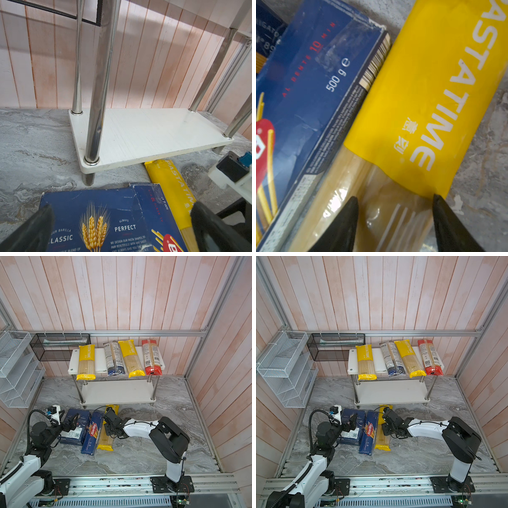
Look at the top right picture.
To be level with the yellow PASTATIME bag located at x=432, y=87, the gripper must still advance 28 millimetres.
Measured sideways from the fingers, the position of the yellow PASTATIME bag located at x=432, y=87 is 22 millimetres right.
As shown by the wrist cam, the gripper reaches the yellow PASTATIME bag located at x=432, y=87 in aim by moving up.
